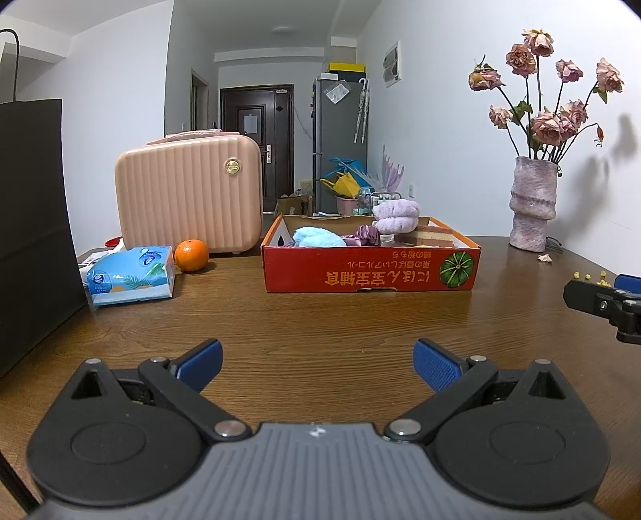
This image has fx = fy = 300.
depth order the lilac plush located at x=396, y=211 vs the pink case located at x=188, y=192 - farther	The pink case
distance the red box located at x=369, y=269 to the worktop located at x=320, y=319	105 millimetres
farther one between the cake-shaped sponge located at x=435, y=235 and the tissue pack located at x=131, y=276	The cake-shaped sponge
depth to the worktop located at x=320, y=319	363 millimetres
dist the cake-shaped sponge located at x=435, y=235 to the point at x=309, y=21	3681 millimetres
